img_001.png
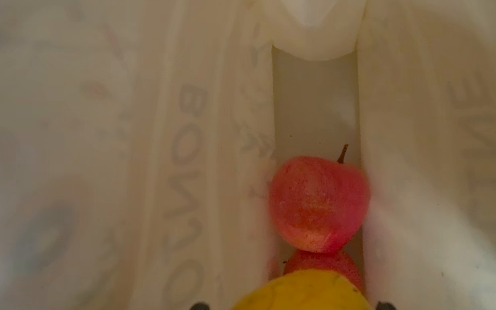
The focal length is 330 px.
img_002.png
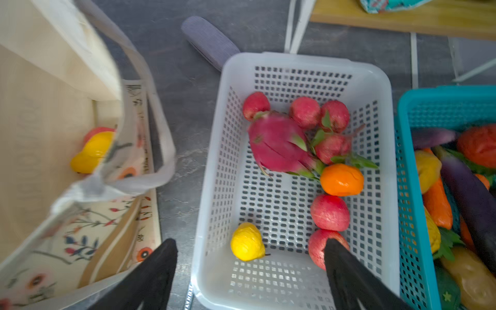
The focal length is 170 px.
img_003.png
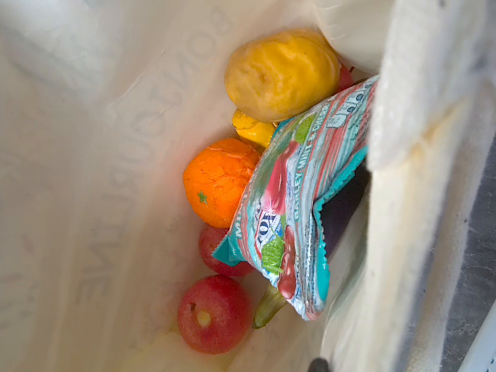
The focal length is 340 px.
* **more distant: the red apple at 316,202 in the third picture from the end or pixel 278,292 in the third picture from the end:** the red apple at 316,202 in the third picture from the end
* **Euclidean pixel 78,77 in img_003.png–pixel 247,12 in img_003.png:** 10.4 cm
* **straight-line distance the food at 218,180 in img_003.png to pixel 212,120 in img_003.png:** 4.2 cm
